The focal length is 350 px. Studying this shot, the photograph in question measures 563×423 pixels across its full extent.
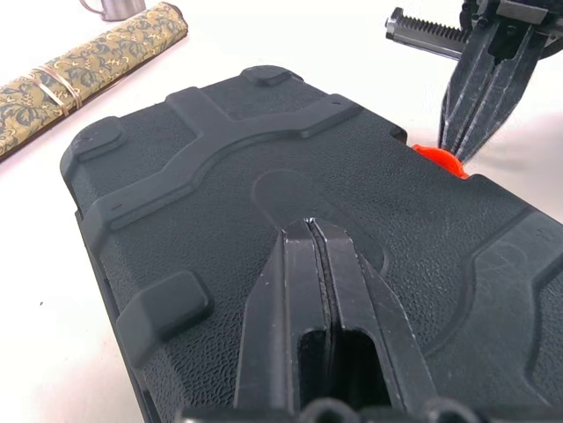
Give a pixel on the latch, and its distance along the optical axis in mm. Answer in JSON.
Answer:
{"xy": [440, 160], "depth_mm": 148}

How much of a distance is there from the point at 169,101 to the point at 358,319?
164 mm

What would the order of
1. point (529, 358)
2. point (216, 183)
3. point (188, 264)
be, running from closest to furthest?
point (529, 358), point (188, 264), point (216, 183)

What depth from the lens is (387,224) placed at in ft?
0.392

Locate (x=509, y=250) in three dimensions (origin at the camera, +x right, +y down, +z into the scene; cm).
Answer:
(7.1, 1.1, 10.7)

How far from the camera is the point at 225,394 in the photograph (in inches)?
3.37

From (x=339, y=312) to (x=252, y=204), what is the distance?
7.2 cm

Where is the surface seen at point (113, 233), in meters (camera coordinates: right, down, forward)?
(-0.060, 0.007, 0.123)

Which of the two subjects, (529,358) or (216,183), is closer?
(529,358)

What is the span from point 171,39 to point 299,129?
0.307 m

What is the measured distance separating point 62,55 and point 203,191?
0.856 ft

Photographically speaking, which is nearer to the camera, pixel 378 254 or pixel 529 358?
pixel 529 358

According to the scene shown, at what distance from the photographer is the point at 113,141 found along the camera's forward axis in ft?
0.533

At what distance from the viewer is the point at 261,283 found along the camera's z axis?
2.79 inches

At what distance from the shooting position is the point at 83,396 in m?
0.131

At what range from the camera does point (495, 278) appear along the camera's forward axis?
10.2 cm

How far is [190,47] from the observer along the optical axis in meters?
0.372

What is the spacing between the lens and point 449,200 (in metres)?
0.124
